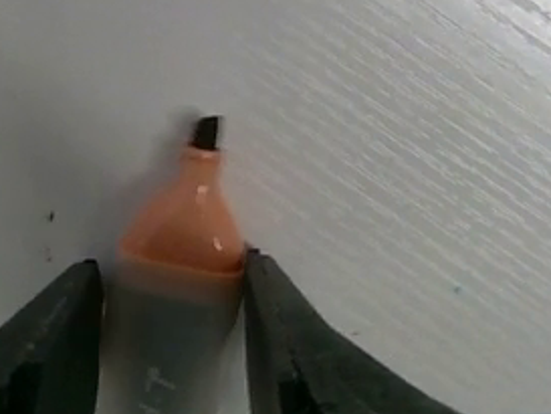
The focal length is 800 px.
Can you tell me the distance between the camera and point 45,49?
134mm

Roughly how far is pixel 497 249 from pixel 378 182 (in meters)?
0.025

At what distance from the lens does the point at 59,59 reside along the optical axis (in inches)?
5.31

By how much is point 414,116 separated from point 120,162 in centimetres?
5.2

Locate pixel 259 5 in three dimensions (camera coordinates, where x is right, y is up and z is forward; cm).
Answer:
(-0.3, 3.4, 13.4)

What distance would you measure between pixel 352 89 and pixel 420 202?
0.078 ft

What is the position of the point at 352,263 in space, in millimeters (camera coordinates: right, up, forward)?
(14, -10, 148)

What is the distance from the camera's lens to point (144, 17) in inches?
5.26

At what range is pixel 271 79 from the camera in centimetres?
13.8

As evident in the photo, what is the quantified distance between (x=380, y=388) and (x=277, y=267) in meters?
0.052

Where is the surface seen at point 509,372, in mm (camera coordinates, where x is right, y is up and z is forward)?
(43, -31, 155)

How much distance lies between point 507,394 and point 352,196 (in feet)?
0.162

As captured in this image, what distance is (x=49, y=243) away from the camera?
0.144 m

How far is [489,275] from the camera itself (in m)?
0.149

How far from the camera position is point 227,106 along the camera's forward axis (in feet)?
0.455

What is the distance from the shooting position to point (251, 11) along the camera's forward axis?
0.134 metres

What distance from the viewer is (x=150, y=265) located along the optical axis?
0.136m

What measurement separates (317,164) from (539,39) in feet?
0.140
